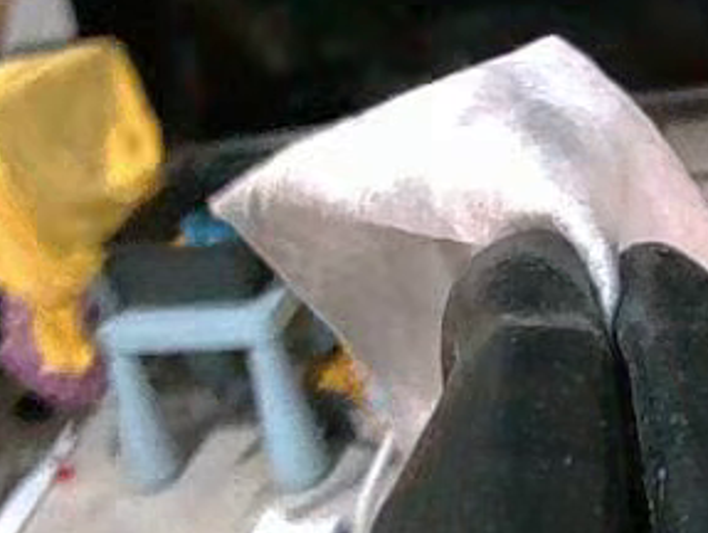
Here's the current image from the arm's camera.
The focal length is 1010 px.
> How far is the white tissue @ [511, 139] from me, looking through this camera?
4.0 in
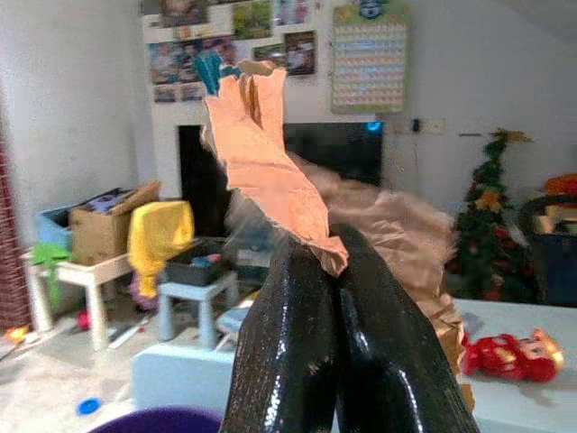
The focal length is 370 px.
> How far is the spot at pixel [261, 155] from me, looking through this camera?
4.1 in
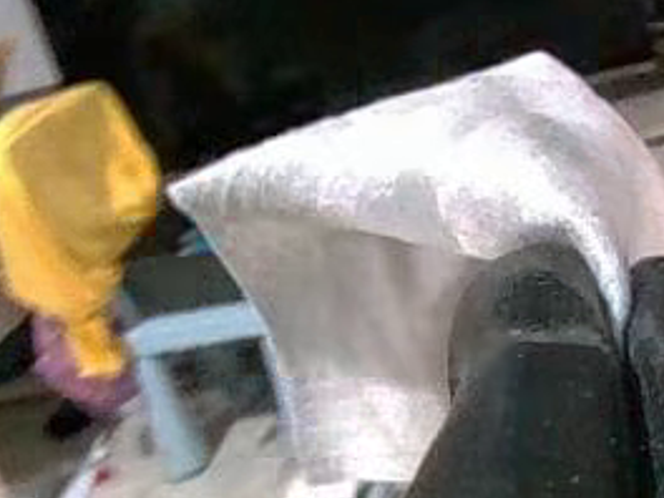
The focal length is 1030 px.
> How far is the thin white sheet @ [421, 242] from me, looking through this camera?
4.3 in
